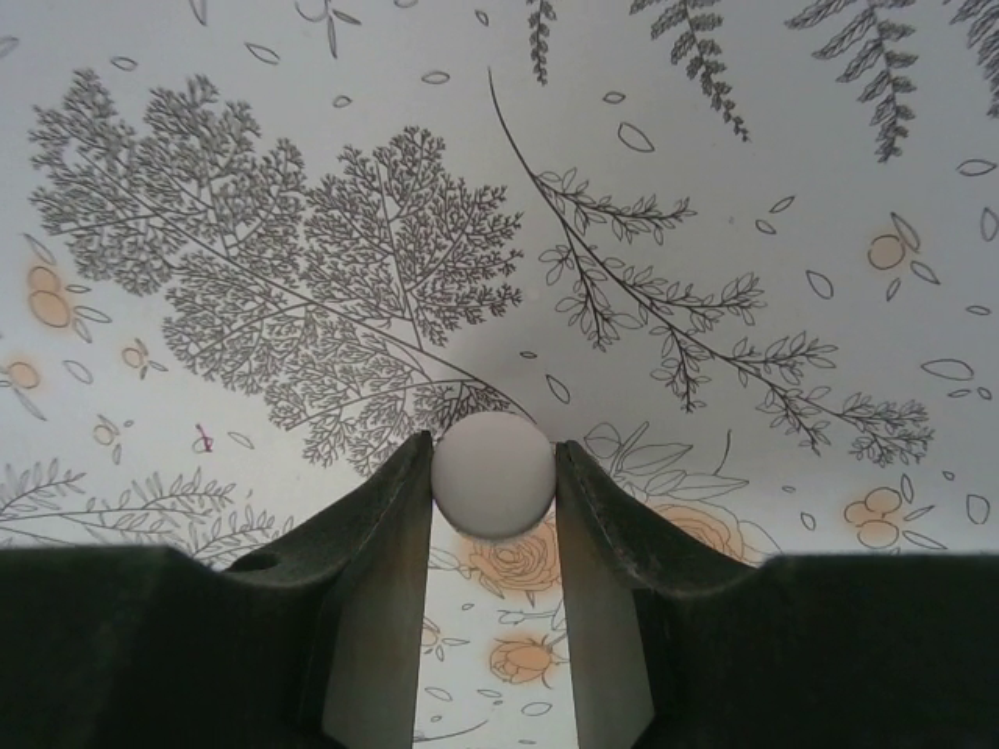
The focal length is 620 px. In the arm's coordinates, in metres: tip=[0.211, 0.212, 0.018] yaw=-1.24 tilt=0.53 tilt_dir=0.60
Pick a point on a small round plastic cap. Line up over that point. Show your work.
Small round plastic cap: pixel (495, 473)
Going straight down, the gripper lands at: (495, 450)
Offset right in the picture ≈ 0.003 m
Offset up in the picture ≈ 0.002 m
Picture right, in the arm's axes = (cos(yaw), sin(yaw)) = (cos(-1.24), sin(-1.24)) = (0.325, -0.946)
Picture up, in the arm's axes = (-sin(yaw), cos(yaw)) = (0.946, 0.325)
Move = offset right × picture right + offset up × picture up = 0.003 × (0.325, -0.946) + 0.002 × (0.946, 0.325) = (0.003, -0.002) m
Target = tip + move = (0.211, 0.212) + (0.003, -0.002) = (0.214, 0.210) m
Length of the move = √(0.003² + (-0.002)²) = 0.004 m
Lined up already (within 0.02 m)? 0.004 < 0.02, so yes
